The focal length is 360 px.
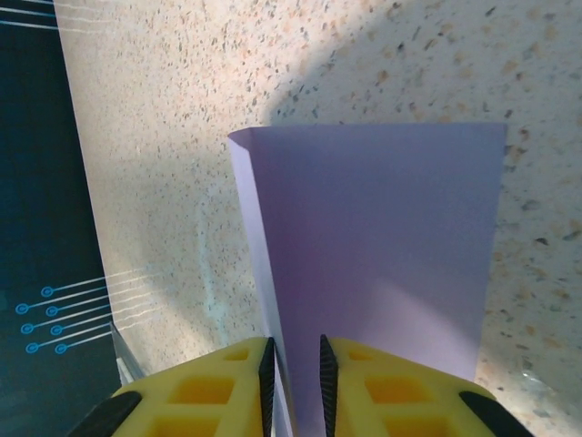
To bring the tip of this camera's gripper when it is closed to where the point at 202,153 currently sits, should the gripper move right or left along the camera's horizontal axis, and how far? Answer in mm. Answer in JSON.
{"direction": "left", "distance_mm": 54}

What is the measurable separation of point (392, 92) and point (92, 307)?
2.352 feet

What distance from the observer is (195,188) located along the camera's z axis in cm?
22.8

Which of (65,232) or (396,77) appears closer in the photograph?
(396,77)

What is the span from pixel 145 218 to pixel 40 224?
38.8 cm

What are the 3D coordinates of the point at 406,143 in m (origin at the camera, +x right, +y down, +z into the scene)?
(0.030, -0.021, 0.094)

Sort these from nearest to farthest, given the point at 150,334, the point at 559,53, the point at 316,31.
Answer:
1. the point at 559,53
2. the point at 316,31
3. the point at 150,334

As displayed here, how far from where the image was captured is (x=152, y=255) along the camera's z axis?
34.3cm

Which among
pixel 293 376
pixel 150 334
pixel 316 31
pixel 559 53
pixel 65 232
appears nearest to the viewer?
pixel 559 53

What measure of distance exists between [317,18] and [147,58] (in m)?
0.184

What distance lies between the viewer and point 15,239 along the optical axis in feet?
1.914

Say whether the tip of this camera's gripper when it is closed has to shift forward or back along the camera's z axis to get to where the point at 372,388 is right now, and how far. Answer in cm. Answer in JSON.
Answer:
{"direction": "back", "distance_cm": 2.4}

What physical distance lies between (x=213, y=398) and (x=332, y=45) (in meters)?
0.107

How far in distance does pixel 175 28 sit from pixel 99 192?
1.252 ft

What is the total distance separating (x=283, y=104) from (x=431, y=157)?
71 mm

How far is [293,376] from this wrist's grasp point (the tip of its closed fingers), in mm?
8

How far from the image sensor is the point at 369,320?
0.107 m

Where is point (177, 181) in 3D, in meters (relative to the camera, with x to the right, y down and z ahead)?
(-0.081, -0.029, 0.250)

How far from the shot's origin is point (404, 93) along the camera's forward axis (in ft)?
0.323

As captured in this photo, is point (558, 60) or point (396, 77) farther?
point (396, 77)

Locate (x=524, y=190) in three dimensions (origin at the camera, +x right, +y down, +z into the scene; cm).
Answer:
(5.2, -0.7, 7.9)

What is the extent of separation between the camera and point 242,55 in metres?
0.158

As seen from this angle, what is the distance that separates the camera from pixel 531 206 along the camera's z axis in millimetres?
78

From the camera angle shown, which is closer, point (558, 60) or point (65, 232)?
point (558, 60)

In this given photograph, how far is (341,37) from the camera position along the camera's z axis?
0.368 feet

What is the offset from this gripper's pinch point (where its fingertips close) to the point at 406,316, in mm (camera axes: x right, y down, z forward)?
(32, -7, 11)

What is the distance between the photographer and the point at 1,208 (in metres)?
0.568
